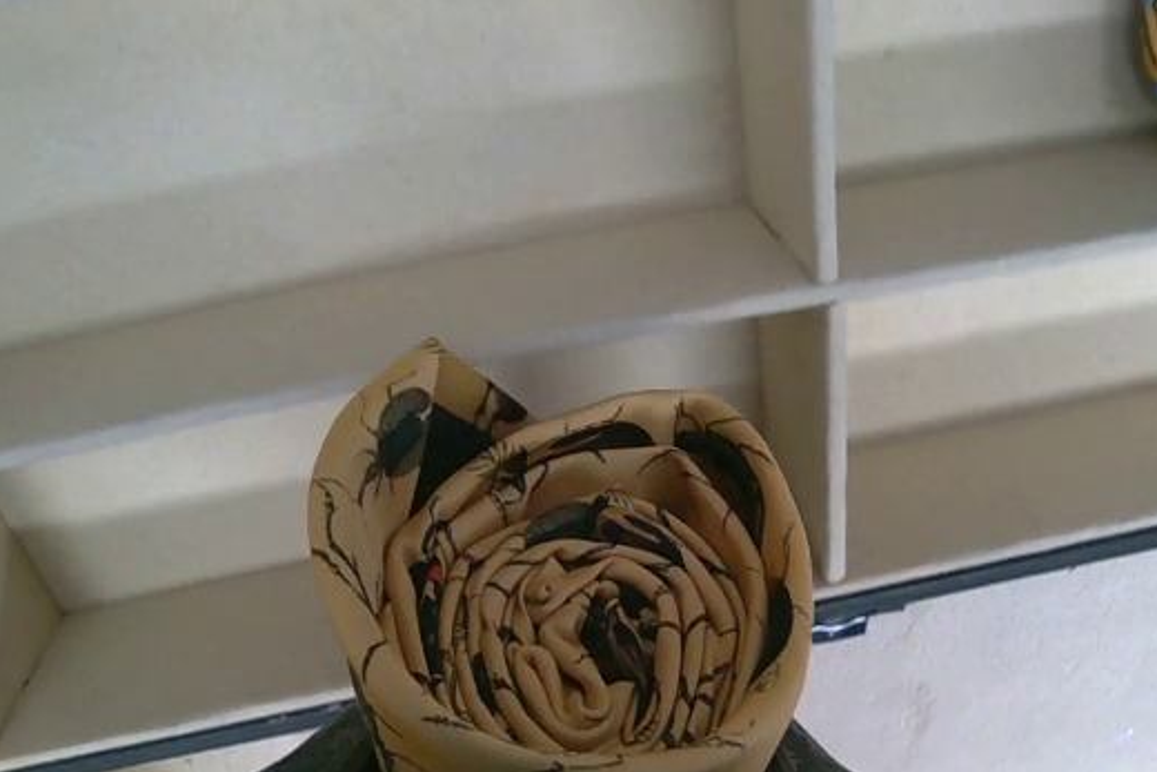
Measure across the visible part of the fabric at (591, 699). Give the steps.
True size ≈ 4.5 cm
Edges: (361, 703), (795, 696)
Apparent size = √((795 - 361)² + (703 - 696)²) = 434 px
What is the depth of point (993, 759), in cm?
29.6
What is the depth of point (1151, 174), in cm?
16.6
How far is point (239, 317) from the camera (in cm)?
17.0
